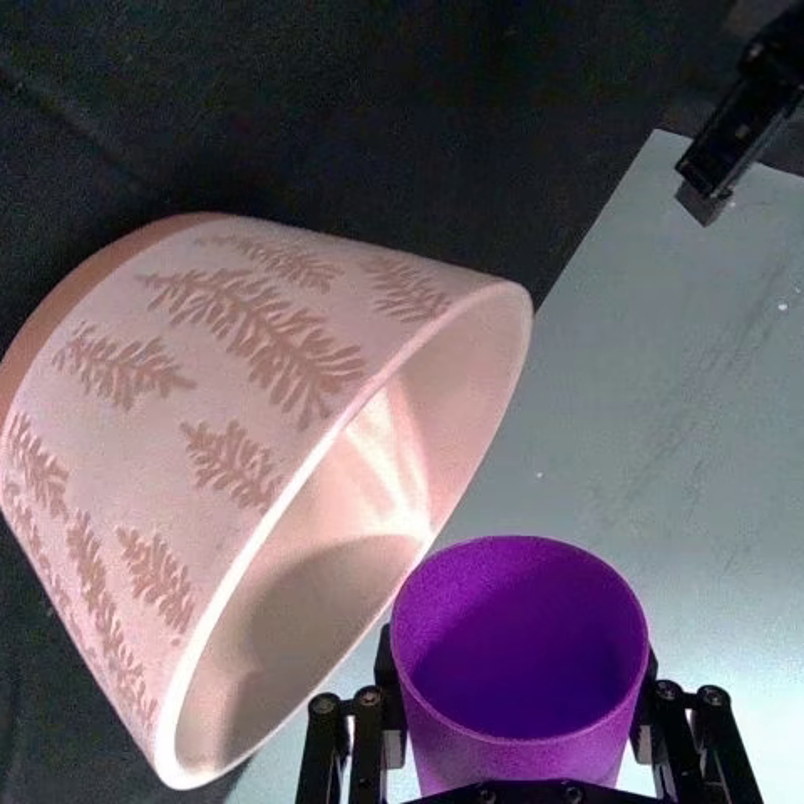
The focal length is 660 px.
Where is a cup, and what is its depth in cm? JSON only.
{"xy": [245, 411], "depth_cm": 10.8}
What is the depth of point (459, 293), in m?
0.126
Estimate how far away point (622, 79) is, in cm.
39.3
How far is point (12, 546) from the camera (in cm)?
16.7
